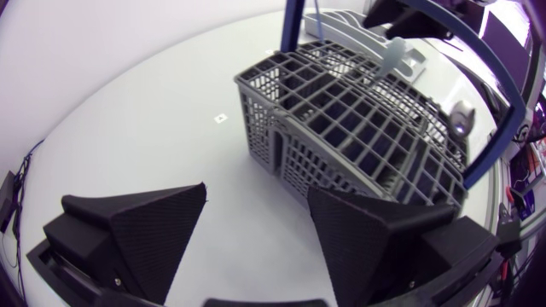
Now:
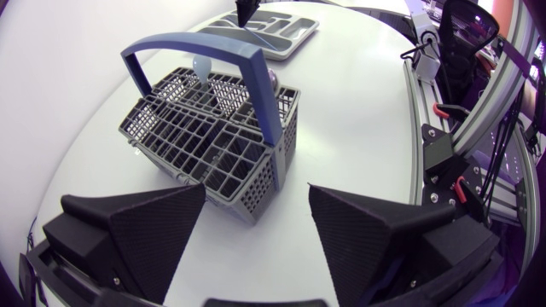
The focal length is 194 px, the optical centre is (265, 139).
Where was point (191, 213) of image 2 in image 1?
on the gripper
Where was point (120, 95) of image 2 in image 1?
[201, 43]
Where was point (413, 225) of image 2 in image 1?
on the gripper
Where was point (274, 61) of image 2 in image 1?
hidden
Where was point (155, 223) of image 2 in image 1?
on the gripper
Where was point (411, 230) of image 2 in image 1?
on the gripper
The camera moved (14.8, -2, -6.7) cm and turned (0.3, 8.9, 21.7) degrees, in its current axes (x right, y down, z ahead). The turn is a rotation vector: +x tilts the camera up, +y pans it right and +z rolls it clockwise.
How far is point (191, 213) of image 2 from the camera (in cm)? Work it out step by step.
Same point in image 1: it moves with the camera, so can't triangulate
Depth ≈ 8.6 cm
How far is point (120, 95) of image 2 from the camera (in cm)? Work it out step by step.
Same point in image 1: (201, 43)
Lens distortion: too large to triangulate
Depth ≈ 50.3 cm
